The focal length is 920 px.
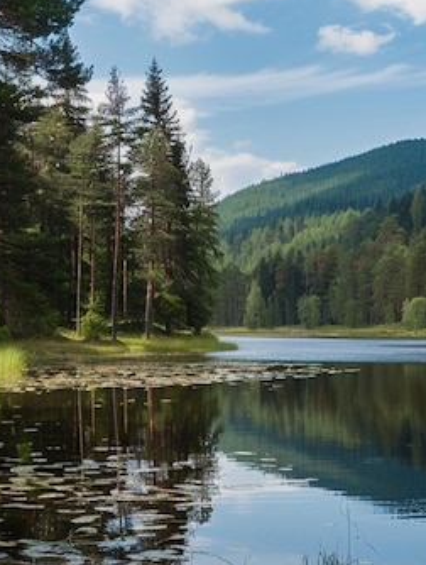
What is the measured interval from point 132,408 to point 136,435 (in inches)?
184

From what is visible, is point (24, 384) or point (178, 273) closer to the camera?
point (24, 384)

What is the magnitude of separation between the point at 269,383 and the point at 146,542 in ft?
71.3

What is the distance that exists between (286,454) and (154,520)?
596 centimetres

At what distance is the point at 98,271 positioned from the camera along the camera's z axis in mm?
61969

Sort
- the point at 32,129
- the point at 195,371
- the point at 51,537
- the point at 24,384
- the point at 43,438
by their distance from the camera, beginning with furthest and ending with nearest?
the point at 32,129, the point at 195,371, the point at 24,384, the point at 43,438, the point at 51,537

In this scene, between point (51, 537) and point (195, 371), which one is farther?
point (195, 371)

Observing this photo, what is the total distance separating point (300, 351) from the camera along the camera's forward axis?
66.1 metres

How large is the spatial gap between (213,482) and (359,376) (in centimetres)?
2290

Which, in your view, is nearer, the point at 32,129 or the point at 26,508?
the point at 26,508

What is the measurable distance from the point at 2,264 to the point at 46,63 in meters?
3.64

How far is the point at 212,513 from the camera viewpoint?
9.95 m

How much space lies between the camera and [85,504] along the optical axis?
9.83 meters

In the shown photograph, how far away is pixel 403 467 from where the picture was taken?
535 inches

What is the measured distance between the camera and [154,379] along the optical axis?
3039 centimetres

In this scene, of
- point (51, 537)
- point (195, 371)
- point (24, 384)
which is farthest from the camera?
point (195, 371)

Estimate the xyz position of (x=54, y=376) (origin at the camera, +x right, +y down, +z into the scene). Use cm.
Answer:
(-534, 317, 3067)

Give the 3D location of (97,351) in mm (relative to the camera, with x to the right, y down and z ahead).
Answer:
(-6174, 3654, 48606)

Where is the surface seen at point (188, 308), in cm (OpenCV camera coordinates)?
(-176, 189, 6545)

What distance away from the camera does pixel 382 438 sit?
16778mm

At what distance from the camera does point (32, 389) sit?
2526 cm

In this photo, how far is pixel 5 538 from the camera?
8.13 meters

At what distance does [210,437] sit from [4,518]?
7769 mm
